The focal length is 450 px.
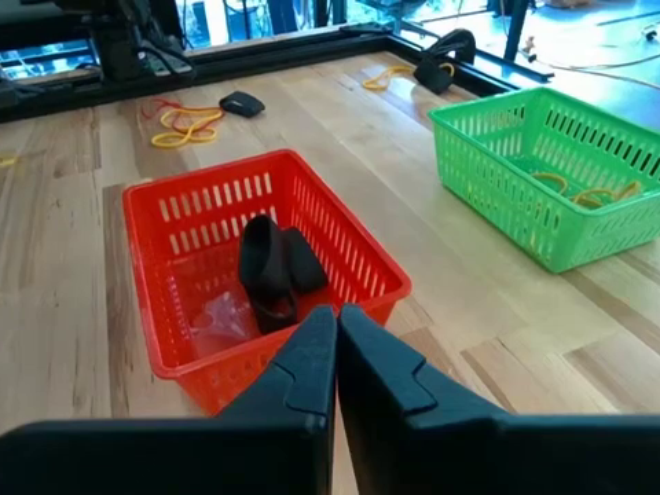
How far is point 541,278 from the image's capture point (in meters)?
0.282

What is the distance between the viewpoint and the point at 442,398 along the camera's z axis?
64mm

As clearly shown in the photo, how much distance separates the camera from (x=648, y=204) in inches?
9.96

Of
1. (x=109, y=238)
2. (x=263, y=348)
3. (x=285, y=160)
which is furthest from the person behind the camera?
(x=109, y=238)

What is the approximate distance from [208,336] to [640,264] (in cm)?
26.6

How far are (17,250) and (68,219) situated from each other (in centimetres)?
4.5

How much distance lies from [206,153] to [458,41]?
0.359 m

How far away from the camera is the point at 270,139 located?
0.442 m

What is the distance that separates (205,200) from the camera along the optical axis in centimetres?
28.7

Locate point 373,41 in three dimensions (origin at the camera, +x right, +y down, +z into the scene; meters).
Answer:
(0.062, -0.298, 0.653)

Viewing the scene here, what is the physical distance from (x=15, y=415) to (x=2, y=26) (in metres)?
0.791

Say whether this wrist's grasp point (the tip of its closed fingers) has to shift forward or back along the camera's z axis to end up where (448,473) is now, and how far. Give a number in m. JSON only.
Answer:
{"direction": "back", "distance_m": 0.063}

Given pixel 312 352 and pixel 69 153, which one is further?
pixel 69 153

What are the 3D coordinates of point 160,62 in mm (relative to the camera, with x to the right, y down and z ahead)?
(-227, -247, 580)

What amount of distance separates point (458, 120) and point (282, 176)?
147mm

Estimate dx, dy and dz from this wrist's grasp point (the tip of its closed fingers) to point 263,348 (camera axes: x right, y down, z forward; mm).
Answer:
(-29, 21, 65)

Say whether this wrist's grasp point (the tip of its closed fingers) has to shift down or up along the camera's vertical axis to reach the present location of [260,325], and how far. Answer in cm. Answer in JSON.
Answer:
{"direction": "down", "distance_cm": 2.4}

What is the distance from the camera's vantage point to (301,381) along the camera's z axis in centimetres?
6.6

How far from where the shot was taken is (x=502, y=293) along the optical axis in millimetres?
273

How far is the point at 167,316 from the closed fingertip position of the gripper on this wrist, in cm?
13.8

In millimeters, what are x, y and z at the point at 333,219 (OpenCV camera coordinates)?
(1, -16, 254)

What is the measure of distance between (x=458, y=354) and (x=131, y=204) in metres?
0.200

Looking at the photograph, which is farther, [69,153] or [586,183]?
[69,153]

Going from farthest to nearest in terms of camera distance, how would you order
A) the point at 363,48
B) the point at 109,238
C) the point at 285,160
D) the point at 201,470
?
the point at 363,48 → the point at 109,238 → the point at 285,160 → the point at 201,470

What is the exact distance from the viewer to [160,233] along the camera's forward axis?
11.09 inches

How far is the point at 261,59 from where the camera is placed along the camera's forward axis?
605 mm

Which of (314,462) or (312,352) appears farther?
(312,352)
